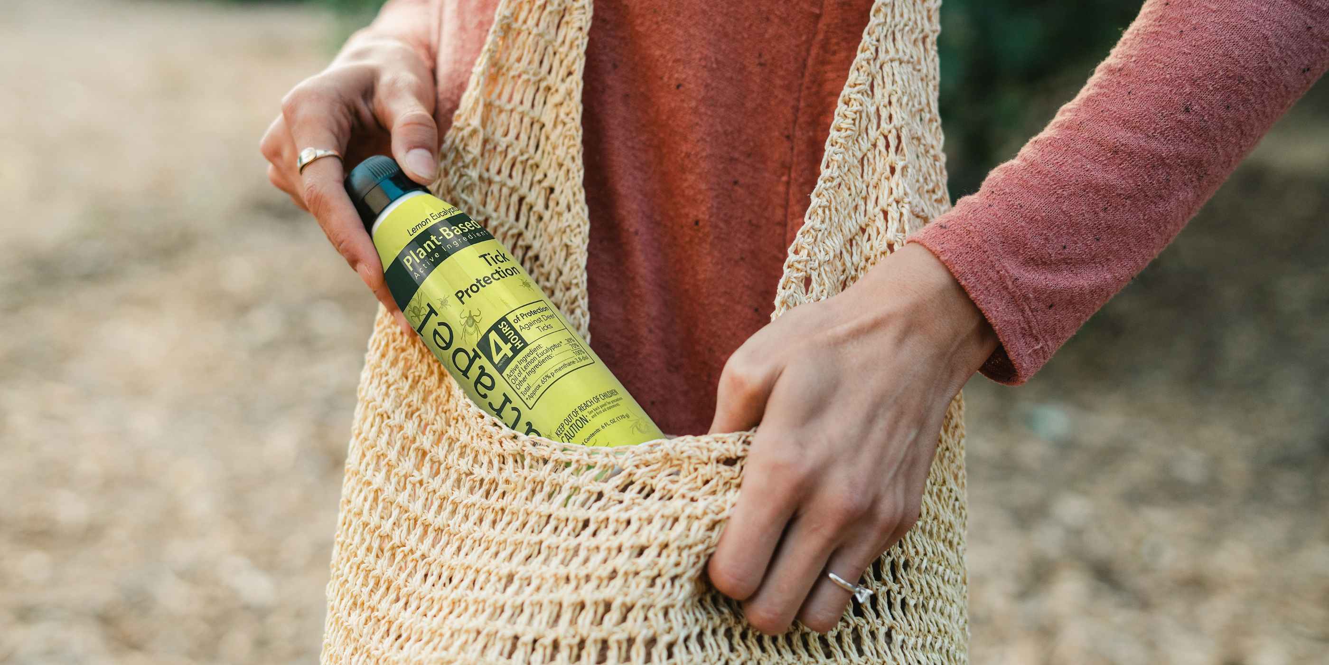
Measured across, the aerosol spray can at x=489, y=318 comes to 1.9 inches.
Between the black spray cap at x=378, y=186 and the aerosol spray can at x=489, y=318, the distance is 3.1 inches.
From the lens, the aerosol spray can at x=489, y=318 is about 17.6 inches away.
